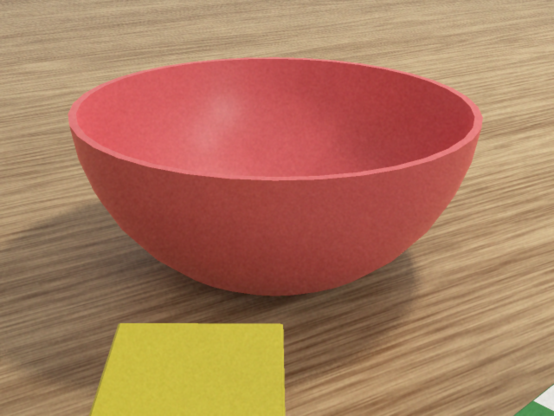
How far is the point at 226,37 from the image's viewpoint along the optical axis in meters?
0.75

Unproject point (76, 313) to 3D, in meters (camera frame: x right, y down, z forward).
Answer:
(-0.075, 0.039, 0.307)

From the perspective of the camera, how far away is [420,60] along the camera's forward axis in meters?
0.67

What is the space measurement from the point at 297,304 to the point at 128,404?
0.13 metres

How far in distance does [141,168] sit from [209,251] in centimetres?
3.6

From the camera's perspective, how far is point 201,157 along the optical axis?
0.39 m

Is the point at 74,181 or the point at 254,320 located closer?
the point at 254,320

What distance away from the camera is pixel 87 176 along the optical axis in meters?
0.30

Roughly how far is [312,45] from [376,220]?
18.64 inches

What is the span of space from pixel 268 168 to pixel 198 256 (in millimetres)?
123

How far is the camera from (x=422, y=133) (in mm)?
362

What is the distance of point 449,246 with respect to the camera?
0.36 metres

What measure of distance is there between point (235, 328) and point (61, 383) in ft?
0.26

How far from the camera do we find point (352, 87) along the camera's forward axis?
1.278 feet

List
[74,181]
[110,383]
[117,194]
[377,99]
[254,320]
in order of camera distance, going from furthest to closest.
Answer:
1. [74,181]
2. [377,99]
3. [254,320]
4. [117,194]
5. [110,383]

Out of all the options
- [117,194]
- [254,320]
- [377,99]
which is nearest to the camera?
[117,194]

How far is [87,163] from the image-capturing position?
11.43 inches

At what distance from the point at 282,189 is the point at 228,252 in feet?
0.11

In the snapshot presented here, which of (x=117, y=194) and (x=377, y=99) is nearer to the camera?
(x=117, y=194)

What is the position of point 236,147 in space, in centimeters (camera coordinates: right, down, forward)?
(-1.9, -2.9, 39.6)

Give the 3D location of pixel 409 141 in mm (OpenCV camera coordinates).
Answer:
(59, -30, 369)

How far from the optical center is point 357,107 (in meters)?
0.39

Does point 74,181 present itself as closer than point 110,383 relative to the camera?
No
